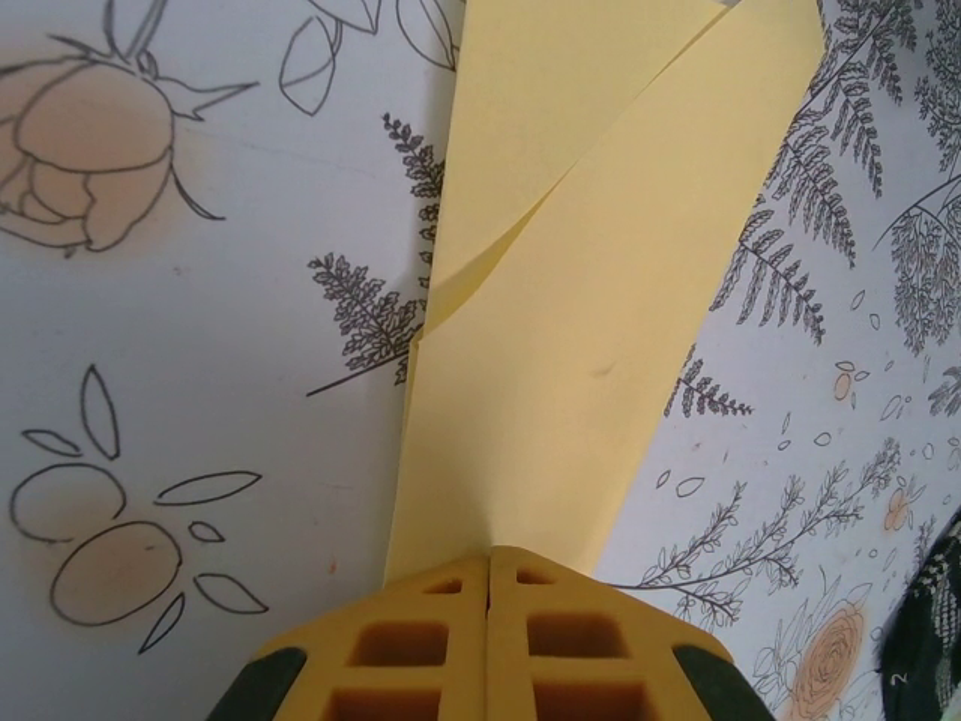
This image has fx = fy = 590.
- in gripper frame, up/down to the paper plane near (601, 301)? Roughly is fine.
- 0.04 m up
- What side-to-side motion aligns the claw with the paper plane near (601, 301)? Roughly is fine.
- 0.02 m to the right
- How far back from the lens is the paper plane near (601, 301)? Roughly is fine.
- 0.09 m
